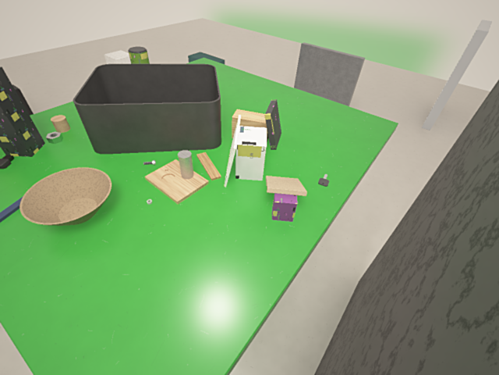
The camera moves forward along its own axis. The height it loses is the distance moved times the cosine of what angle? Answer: 47 deg
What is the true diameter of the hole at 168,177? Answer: 32 mm
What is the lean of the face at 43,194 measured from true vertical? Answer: 37 deg
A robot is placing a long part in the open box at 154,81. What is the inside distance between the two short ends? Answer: 343 mm
